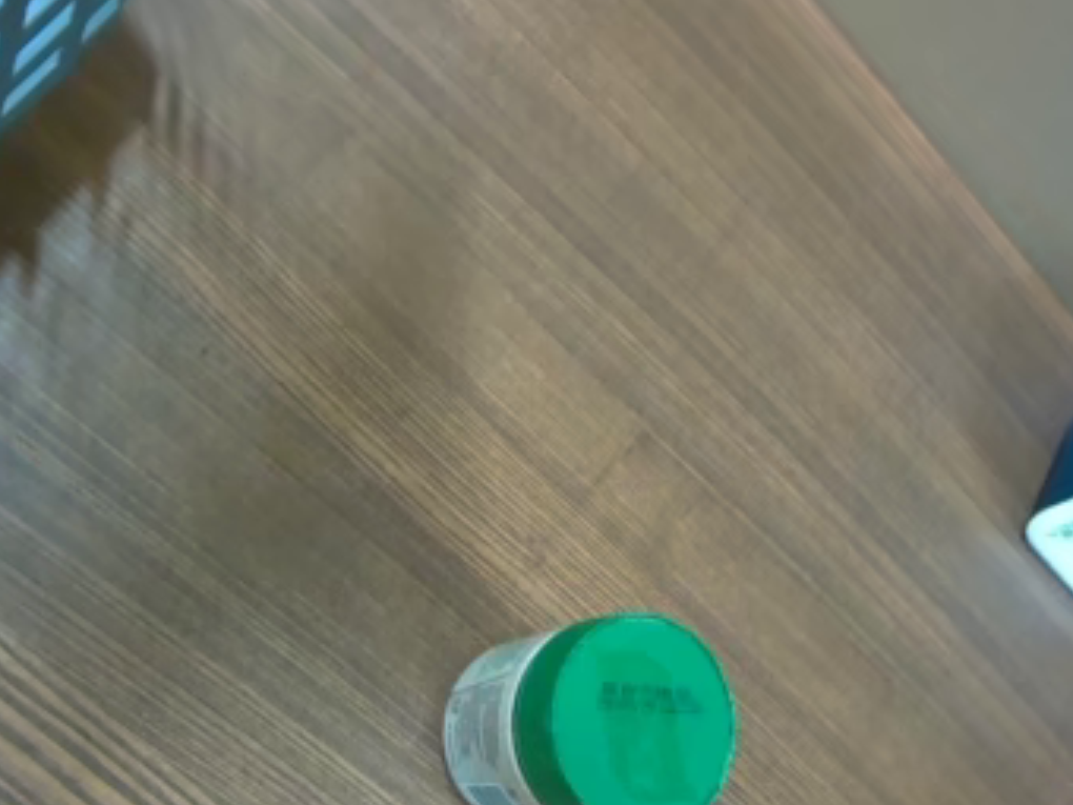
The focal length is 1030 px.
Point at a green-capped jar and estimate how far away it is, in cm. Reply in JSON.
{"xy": [591, 705], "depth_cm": 29.6}
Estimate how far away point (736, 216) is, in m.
0.486
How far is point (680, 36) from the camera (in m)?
0.494
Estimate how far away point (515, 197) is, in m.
0.427
